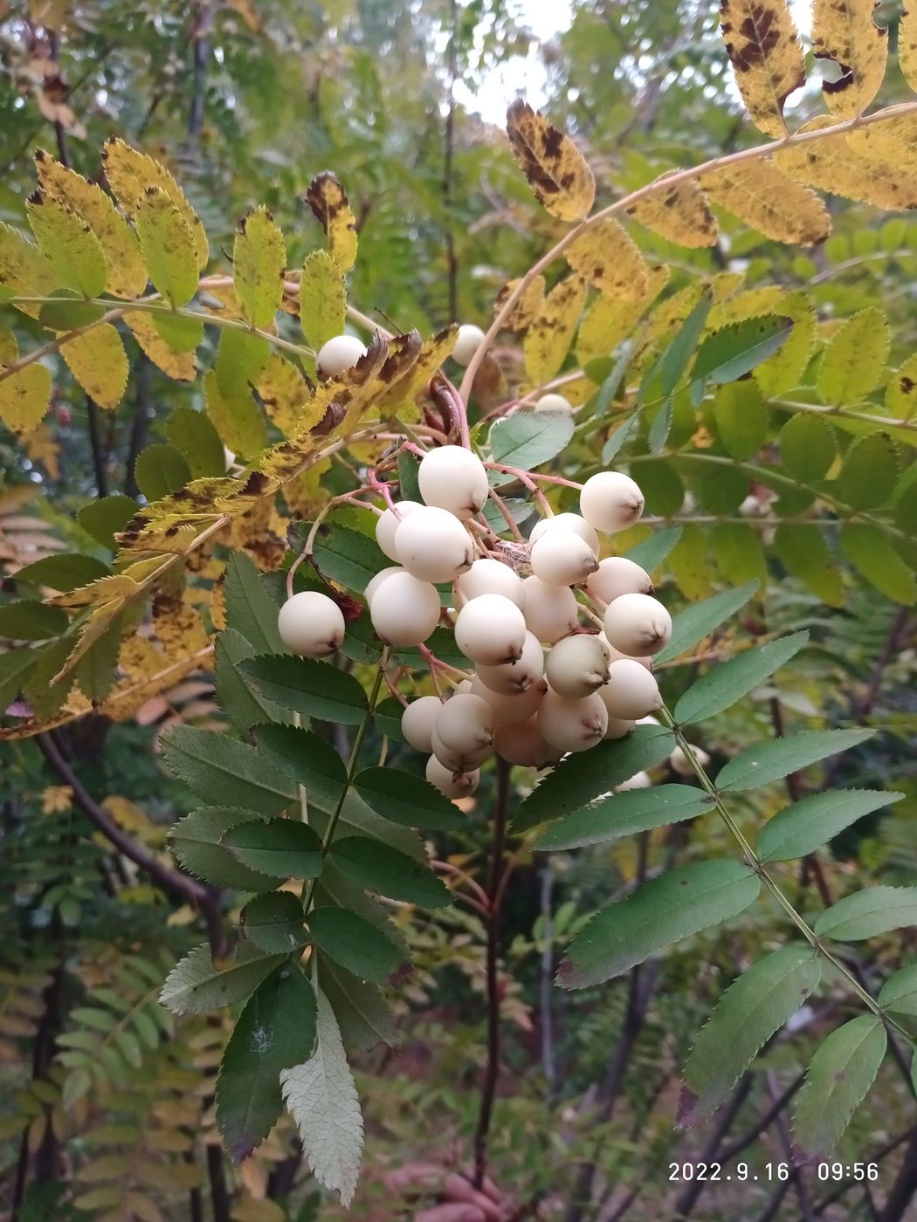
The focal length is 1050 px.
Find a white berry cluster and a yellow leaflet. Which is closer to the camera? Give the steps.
White berry cluster: at (506, 621), depth ≈ 10.8 cm
Yellow leaflet: at (99, 223), depth ≈ 14.3 cm
Comparison: 10.8 < 14.3
Answer: white berry cluster
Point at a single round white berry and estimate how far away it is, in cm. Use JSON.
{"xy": [433, 544], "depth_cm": 11.0}
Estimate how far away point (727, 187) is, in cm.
16.2
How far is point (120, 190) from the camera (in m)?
0.143
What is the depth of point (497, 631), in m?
0.108
